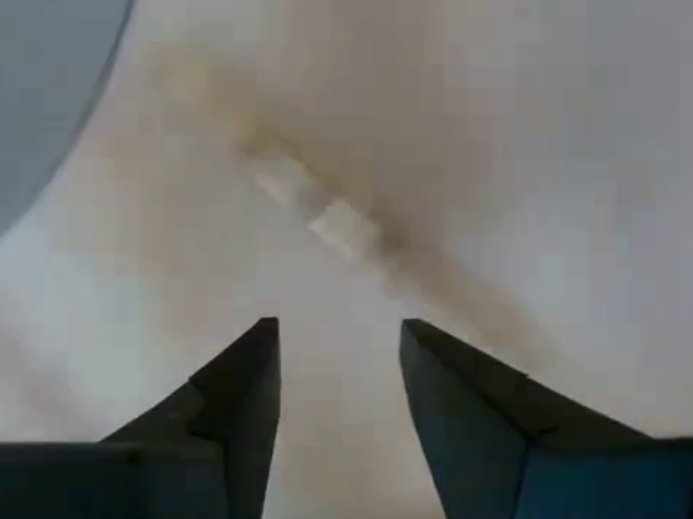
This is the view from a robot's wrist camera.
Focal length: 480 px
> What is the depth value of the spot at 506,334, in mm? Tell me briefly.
The spot at 506,334 is at a depth of 145 mm.
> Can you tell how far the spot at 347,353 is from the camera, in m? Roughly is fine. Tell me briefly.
The distance between the lens and the spot at 347,353 is 0.15 m.
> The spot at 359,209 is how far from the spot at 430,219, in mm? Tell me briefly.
The real-world distance between the spot at 430,219 and the spot at 359,209 is approximately 19 mm.
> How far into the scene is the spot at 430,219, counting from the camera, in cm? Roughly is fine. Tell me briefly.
From where the picture was taken, the spot at 430,219 is about 13 cm away.
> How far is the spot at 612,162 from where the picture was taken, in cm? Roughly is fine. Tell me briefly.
The camera is separated from the spot at 612,162 by 12 cm.
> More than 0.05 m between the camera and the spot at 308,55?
Yes
